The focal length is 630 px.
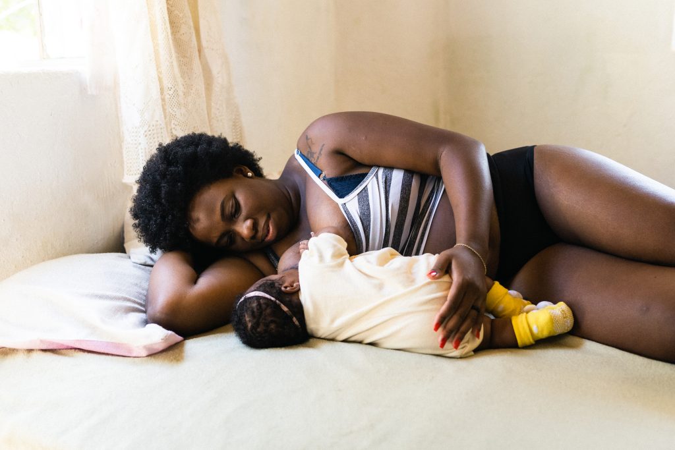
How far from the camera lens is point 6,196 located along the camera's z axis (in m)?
1.81

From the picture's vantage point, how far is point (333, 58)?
10.8 ft

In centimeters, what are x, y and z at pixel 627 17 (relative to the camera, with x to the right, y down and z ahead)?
(132, -95, 287)

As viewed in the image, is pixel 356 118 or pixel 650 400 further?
pixel 356 118

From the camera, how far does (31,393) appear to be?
52.0 inches

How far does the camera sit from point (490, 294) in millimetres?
1485

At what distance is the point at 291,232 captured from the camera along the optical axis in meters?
1.82

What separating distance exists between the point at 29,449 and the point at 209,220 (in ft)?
2.32

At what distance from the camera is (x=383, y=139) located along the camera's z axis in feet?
5.46

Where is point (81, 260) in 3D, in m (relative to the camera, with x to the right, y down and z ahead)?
(-0.76, 0.11, 1.86)

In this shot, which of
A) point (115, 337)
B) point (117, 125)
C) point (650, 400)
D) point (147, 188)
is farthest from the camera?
point (117, 125)

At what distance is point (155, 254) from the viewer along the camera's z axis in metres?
1.92

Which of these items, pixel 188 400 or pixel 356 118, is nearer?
pixel 188 400

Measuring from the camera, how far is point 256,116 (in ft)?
9.45

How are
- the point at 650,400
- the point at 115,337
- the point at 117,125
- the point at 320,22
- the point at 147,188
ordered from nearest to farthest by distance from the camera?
the point at 650,400
the point at 115,337
the point at 147,188
the point at 117,125
the point at 320,22

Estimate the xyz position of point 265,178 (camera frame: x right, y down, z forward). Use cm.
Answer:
(-22, -14, 189)

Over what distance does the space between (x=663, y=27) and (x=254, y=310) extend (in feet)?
7.79

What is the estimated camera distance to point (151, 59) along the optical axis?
2.03 m

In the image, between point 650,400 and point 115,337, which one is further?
point 115,337

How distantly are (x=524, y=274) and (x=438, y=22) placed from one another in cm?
226

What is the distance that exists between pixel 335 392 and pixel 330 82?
2338 millimetres

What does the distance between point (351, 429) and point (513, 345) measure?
1.64 feet

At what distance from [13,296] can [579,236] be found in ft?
4.75
